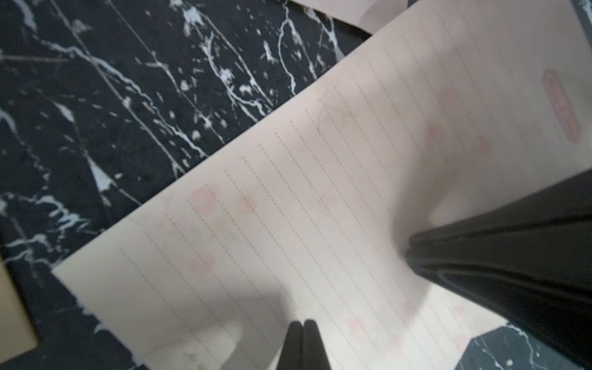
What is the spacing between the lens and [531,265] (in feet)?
0.233

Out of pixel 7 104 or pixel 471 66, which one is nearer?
pixel 7 104

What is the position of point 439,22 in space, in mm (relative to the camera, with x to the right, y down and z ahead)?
(70, -74, 127)

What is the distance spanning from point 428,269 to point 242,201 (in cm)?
7.5

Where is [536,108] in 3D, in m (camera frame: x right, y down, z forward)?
(0.134, -0.040, 0.143)

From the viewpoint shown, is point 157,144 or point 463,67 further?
point 463,67

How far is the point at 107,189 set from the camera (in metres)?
0.089

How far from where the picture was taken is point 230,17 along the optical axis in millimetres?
102

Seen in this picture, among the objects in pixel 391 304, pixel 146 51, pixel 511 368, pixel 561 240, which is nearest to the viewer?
pixel 561 240

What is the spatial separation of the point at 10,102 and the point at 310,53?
100 mm

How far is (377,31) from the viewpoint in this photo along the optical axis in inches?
4.61

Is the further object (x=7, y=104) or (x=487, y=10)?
(x=487, y=10)

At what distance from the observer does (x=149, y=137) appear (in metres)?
0.093

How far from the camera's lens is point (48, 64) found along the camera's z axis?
0.283ft

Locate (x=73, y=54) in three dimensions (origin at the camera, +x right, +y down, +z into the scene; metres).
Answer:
(-0.072, -0.039, 0.088)

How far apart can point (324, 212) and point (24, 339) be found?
10.1cm

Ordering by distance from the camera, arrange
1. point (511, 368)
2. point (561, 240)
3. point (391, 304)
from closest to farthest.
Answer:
1. point (561, 240)
2. point (391, 304)
3. point (511, 368)

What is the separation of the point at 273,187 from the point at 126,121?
0.176ft

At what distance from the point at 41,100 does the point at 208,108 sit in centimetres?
4.9

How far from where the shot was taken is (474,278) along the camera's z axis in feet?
0.291

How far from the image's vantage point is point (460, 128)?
12.7 centimetres

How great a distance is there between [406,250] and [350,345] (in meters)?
0.044

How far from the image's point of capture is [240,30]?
0.102m
